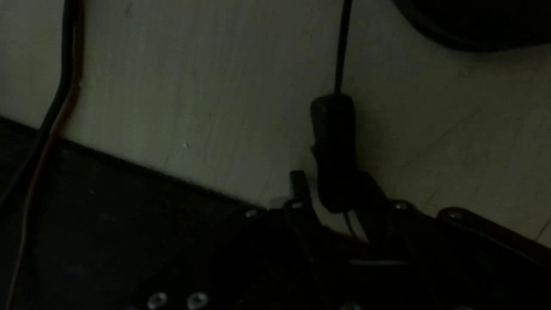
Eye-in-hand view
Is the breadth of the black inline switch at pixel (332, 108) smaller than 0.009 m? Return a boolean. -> False
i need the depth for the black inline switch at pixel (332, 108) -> Depth: 14.3 cm.
